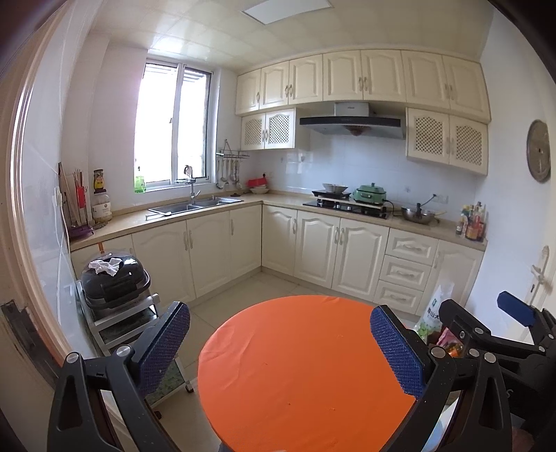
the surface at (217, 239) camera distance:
6 feet
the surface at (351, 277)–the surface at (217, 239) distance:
4 feet
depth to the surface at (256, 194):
8 feet
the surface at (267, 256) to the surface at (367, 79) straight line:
7 feet
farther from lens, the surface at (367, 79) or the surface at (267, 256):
the surface at (267, 256)
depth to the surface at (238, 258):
7 feet
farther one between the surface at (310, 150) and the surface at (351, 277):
the surface at (310, 150)
